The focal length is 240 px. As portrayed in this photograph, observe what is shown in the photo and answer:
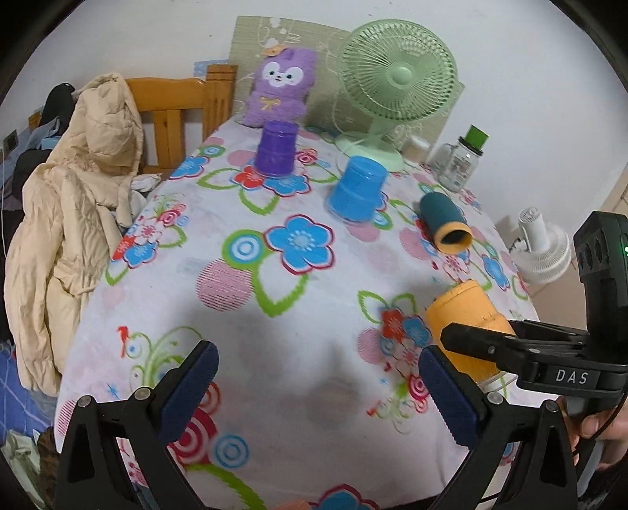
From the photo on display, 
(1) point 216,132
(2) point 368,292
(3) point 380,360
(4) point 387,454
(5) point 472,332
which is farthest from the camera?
(1) point 216,132

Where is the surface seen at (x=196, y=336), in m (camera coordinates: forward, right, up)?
(0.187, -0.105, -0.054)

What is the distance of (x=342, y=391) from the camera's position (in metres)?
0.191

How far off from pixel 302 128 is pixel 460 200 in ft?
1.451

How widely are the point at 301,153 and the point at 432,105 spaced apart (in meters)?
0.274

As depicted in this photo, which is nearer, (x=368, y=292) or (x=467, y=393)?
(x=467, y=393)

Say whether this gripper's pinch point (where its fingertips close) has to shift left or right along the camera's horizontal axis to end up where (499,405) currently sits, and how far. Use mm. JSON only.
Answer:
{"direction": "right", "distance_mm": 64}

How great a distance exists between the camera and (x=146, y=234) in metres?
0.231

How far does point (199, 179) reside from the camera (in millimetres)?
312

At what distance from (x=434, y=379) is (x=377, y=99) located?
430 millimetres

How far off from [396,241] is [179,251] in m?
0.282

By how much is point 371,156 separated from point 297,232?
30.2 centimetres

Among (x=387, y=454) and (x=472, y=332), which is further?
(x=387, y=454)

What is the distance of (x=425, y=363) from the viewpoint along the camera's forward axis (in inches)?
4.00

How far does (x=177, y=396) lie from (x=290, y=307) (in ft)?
0.534

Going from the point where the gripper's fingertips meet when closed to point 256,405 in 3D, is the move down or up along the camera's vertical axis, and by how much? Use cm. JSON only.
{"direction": "down", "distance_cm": 6.9}

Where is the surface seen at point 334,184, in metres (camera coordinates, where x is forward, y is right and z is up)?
(0.384, 0.030, 0.150)

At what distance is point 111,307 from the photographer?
171 millimetres

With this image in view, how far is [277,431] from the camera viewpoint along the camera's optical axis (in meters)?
0.158

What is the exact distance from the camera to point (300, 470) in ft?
0.464

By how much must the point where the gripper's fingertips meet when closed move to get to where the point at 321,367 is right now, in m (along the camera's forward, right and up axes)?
(0.069, 0.004, -0.047)

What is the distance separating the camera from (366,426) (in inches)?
6.89

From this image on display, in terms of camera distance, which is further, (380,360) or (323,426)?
(380,360)

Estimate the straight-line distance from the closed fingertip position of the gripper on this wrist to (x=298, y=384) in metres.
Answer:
0.082

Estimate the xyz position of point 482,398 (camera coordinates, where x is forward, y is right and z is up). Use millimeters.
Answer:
(63, 60, -45)

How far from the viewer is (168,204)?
266 millimetres

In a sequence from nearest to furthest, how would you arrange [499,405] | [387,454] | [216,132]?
[499,405] < [387,454] < [216,132]
